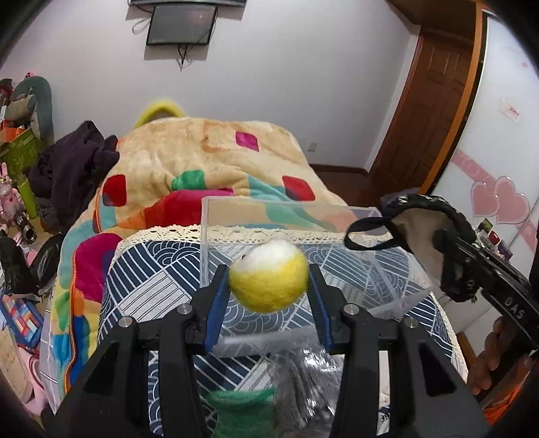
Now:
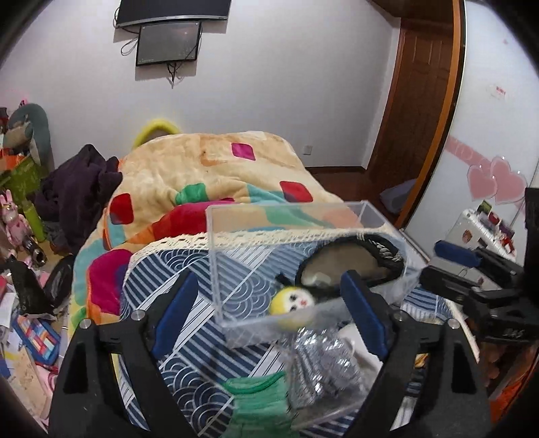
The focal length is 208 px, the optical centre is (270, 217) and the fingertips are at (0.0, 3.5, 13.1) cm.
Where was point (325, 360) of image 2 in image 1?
[322, 383]
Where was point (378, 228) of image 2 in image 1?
[381, 237]
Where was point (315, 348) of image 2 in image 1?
[310, 370]
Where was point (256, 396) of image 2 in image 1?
[241, 412]
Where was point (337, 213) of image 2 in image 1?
[339, 216]
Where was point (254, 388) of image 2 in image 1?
[240, 404]
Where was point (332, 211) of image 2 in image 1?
[335, 213]
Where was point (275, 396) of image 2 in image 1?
[262, 414]
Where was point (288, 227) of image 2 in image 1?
[289, 226]
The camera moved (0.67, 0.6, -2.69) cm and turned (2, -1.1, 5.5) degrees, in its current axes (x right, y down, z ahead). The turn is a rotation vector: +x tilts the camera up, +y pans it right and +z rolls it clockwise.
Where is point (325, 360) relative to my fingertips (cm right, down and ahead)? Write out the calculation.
Same point in image 1: (322, 383)
Lens distortion: too large to triangulate
Estimated depth ≈ 13.7 cm
Right of the camera ≈ 4.5 cm
Down from the camera ≈ 11.7 cm
From the fingertips = (right, down, depth) − fingertips = (4.5, 11.7, 13.7) − (0.0, 3.5, 13.1) = (4.5, 8.2, 0.6) cm
Would closing now pinch that exact spot? no
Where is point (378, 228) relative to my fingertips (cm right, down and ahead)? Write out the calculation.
Same point in image 1: (381, 237)
Lens distortion: too large to triangulate
Estimated depth ≈ 29.6 cm
Right of the camera ≈ 17.1 cm
Down from the camera ≈ 1.7 cm
From the fingertips = (right, down, depth) − fingertips = (17.1, 1.7, 29.6) − (0.0, 3.5, 13.1) = (17.1, -1.8, 16.5) cm
Would closing now pinch that exact spot? no
